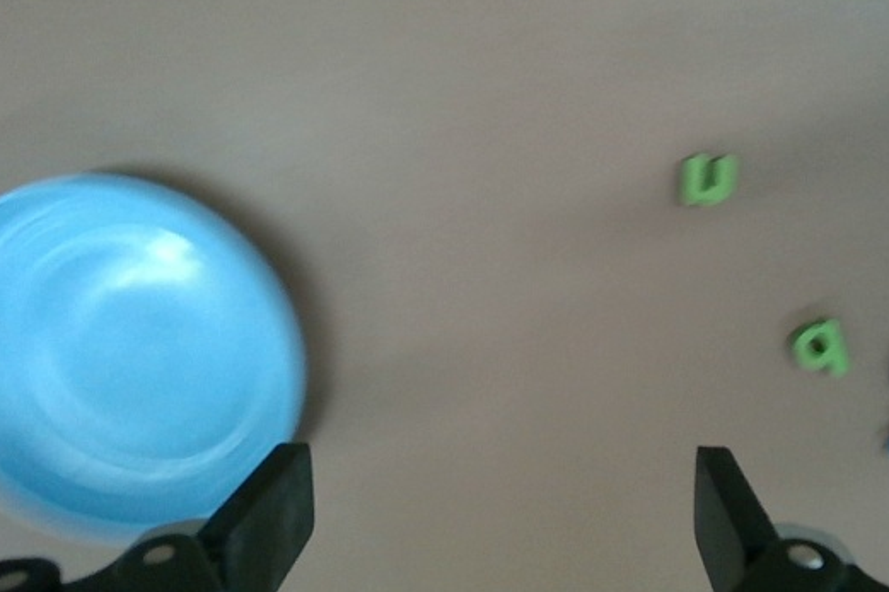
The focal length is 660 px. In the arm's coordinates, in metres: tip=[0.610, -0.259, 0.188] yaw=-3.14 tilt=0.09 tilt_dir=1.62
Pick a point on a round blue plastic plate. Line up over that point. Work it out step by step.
Round blue plastic plate: at (151, 354)
Going straight down, the gripper lands at: (523, 284)
Error right in the picture: about -0.205 m
Error up in the picture: about -0.034 m
Picture right, in the arm's axes = (cos(yaw), sin(yaw)) = (cos(-3.14), sin(-3.14)) = (-1.000, -0.002)
Picture up, in the arm's axes = (-sin(yaw), cos(yaw)) = (0.002, -1.000)
Move = error right * picture right + error up * picture up = -0.205 * (-1.000, -0.002) + (-0.034) * (0.002, -1.000) = (0.205, 0.034) m
Target = tip + move = (0.610, -0.259) + (0.205, 0.034) = (0.815, -0.225) m
Length of the move = sqrt(0.205^2 + 0.034^2) = 0.208 m
Already lined up (within 0.02 m)? 0.208 >= 0.02, so no
